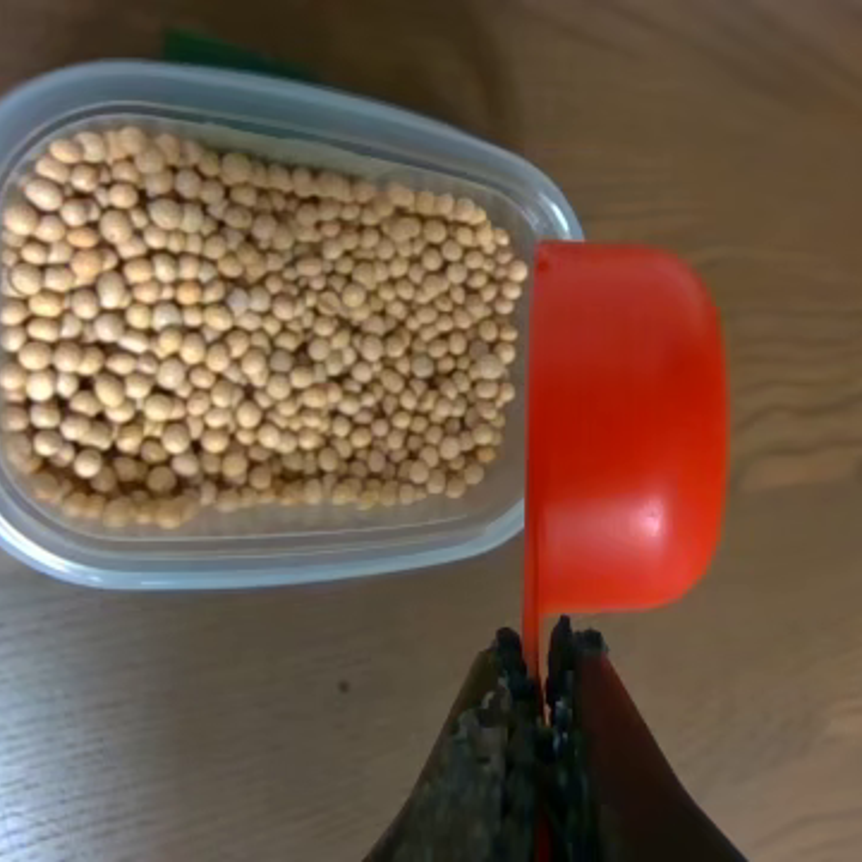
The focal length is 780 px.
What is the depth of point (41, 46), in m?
0.206
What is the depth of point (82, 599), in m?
0.237
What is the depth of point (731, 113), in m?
0.354
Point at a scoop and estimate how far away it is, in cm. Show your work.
Location: (628, 367)
Endpoints: (622, 609), (632, 247)
Size in the image = √((632 - 622)² + (609 - 247)²) = 362 px
Physical size ≈ 5.0 cm
Distance from the camera = focal length · physical size / size in the image = 780 · 5.0 / 362 = 10.8 cm
